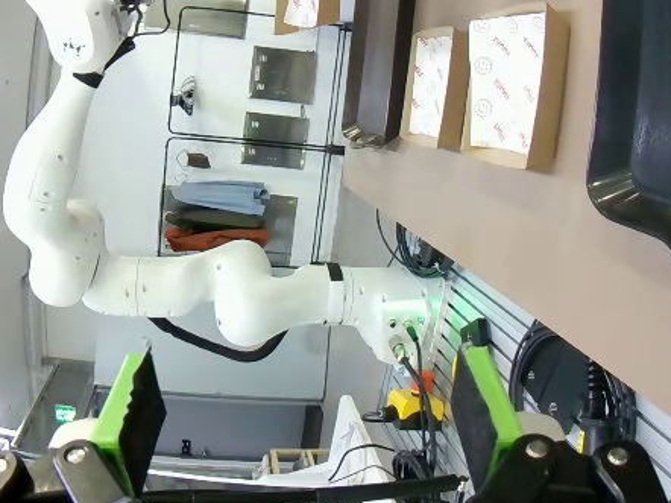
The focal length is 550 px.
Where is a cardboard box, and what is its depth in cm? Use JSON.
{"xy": [445, 94], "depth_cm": 60.5}
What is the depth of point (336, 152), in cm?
440.2
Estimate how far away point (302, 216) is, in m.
4.41
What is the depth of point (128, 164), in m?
4.16
